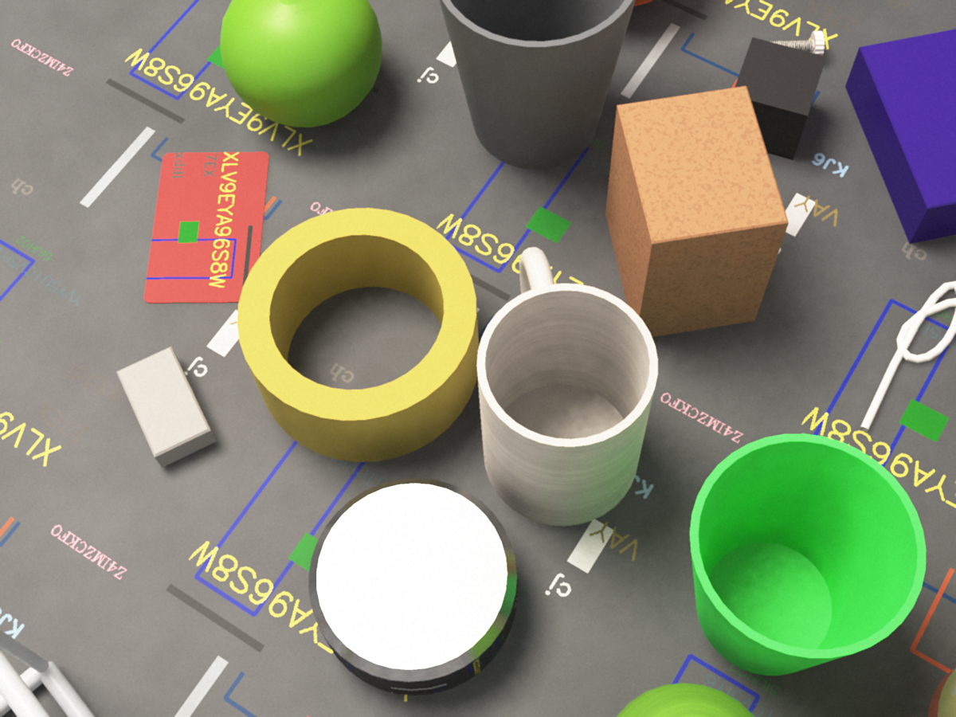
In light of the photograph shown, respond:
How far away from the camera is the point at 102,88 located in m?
0.681

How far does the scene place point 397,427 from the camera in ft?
1.828

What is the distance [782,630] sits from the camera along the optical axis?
1.780 feet

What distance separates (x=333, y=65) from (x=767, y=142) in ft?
0.706

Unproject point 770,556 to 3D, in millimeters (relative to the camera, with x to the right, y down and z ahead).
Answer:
(125, 85, 557)

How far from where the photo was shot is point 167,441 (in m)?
0.577

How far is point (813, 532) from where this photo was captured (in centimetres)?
53.9

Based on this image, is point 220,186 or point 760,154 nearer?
point 760,154

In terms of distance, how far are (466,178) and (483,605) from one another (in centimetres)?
22.9

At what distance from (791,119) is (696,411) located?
0.150 meters

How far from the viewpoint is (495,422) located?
0.501 m

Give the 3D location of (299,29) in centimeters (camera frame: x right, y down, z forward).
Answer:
(-8.3, -15.3, 60.5)

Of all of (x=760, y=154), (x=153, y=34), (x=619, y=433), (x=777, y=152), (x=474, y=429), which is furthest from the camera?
(x=153, y=34)

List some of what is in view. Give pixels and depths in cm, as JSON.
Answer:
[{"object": "can", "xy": [414, 585], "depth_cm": 52.4}]

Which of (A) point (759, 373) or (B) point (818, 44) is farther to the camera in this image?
(B) point (818, 44)

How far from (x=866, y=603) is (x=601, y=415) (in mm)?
143

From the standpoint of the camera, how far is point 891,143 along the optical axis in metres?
0.622

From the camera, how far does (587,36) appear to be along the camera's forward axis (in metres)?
0.546
